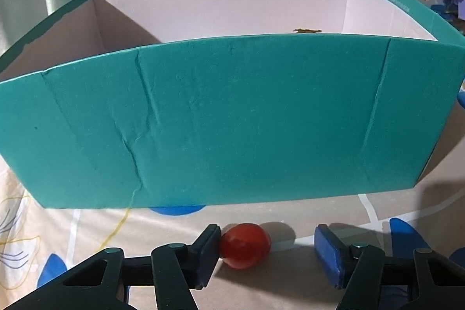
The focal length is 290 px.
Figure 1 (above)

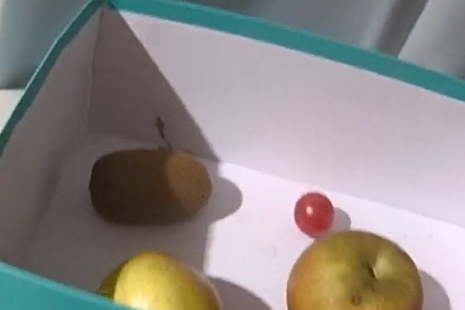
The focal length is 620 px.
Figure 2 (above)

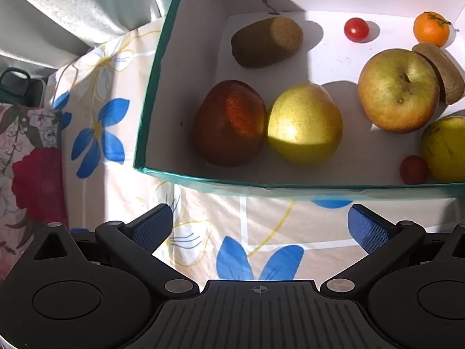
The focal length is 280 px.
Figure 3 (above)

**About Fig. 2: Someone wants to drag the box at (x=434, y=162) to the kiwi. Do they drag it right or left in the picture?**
left

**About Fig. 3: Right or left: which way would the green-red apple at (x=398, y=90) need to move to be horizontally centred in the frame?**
left

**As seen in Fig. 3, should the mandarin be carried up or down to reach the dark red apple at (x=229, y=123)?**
down

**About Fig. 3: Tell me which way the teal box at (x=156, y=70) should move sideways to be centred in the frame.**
right

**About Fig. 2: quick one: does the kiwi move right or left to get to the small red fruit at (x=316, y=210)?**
right

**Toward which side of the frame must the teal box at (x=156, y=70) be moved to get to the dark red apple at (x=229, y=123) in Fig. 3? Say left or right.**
right

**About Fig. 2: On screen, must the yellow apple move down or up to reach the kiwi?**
up

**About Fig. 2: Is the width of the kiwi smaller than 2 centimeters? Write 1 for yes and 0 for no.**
0

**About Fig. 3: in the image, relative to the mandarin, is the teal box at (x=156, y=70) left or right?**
left

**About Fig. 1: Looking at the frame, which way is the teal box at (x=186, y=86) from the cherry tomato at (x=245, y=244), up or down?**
up

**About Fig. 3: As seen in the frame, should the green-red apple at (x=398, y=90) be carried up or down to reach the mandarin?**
up

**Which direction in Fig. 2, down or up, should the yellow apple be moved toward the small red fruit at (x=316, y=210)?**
up

